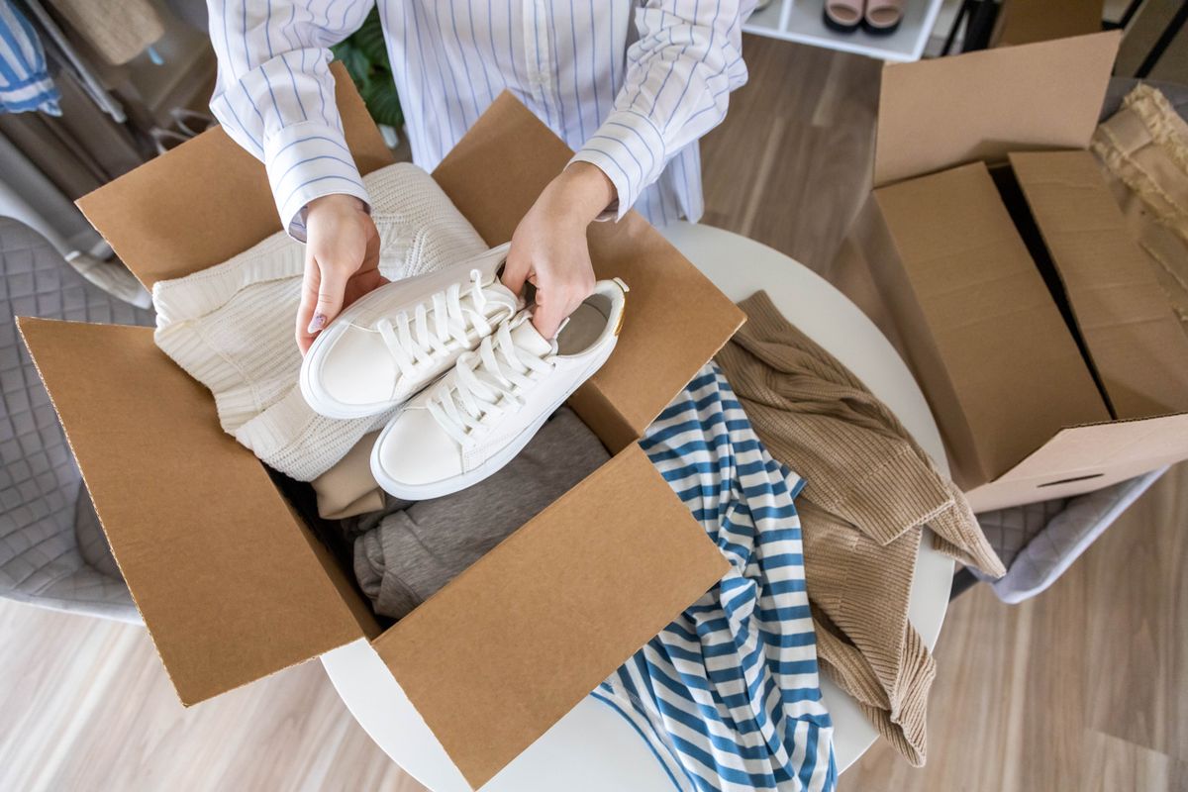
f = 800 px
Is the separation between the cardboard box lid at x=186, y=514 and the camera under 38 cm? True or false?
False
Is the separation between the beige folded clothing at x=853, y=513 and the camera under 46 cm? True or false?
False
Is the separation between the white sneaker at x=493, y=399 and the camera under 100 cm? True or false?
True
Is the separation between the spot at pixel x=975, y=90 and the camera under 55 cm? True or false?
False
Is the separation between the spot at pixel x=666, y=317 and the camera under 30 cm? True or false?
False
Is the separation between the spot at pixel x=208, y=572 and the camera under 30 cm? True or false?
False
